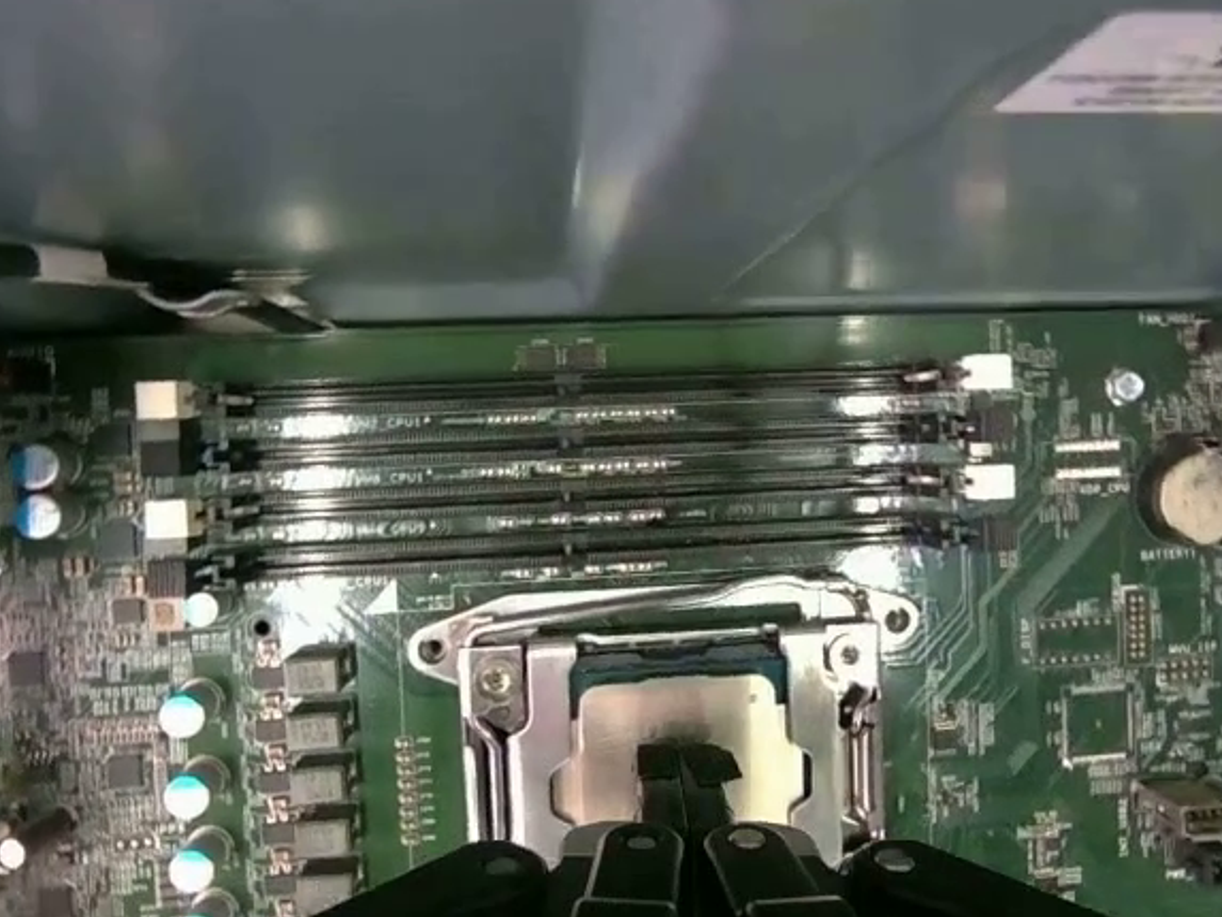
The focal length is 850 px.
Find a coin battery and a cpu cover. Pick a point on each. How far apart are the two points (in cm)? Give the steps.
Coin battery: pixel (1191, 491), depth ≈ 17.5 cm
Cpu cover: pixel (493, 738), depth ≈ 16.2 cm
Difference in the image plane ≈ 15.1 cm
Depth difference = 17.5 - 16.2 = 1.3 cm
Distance = sqrt(difference in the image plane^2 + depth difference^2) = sqrt(15.1^2 + 1.3^2) = 15.2 cm
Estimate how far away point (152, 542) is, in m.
0.142
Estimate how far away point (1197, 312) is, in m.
0.180
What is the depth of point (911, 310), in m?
0.168
